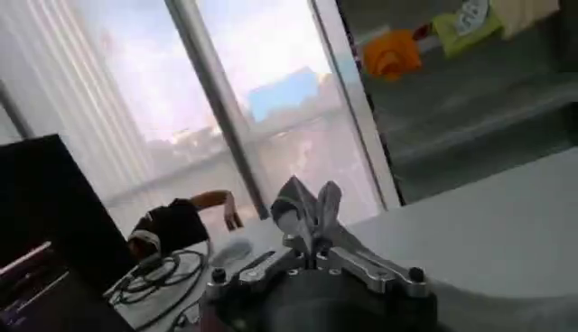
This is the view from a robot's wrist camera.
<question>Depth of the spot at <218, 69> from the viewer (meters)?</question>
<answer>1.704 meters.</answer>
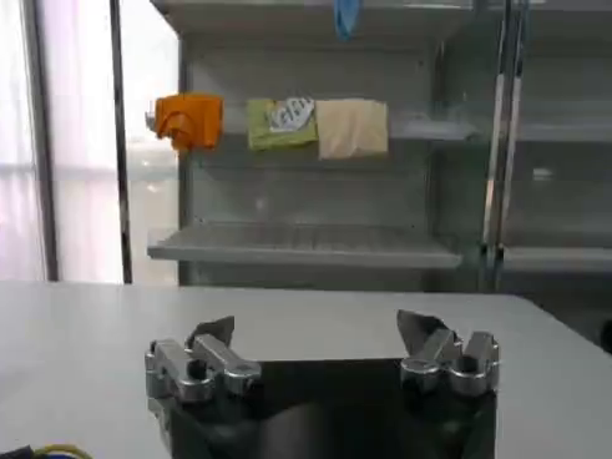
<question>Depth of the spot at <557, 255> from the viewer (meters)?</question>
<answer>1.219 meters.</answer>
